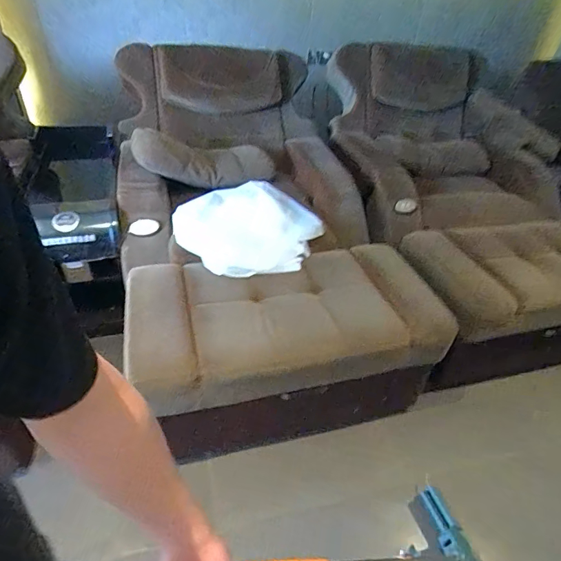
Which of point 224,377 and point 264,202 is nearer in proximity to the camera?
point 224,377

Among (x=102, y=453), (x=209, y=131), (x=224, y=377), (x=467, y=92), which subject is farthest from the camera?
(x=467, y=92)

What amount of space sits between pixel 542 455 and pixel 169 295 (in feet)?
4.186

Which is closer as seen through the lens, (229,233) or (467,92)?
(229,233)

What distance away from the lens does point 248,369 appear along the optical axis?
0.988m

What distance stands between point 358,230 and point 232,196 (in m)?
0.546

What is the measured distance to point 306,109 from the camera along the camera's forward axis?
209.3cm

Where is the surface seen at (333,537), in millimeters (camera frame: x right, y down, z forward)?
(153, 736, 1126)

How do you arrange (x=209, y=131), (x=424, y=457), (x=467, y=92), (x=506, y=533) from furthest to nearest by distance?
(x=467, y=92)
(x=209, y=131)
(x=424, y=457)
(x=506, y=533)

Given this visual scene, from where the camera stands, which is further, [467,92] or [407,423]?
[467,92]

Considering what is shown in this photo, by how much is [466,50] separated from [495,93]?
32.3 centimetres

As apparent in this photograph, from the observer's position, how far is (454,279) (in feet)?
4.490

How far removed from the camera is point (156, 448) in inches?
15.38

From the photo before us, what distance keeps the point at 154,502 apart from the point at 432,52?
218.6 centimetres

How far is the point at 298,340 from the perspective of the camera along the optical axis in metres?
1.059

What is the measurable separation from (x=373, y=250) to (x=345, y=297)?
26.4cm

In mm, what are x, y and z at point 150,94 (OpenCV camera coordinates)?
(-583, -837, 1764)

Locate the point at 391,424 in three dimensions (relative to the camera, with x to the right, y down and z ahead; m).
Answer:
(0.402, 0.519, 1.418)

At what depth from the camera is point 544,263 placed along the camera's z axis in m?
1.461

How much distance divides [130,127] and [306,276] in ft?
3.478

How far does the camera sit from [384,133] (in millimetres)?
2021

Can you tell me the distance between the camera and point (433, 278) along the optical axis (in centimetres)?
138.6

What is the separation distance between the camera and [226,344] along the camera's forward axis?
1.031 m
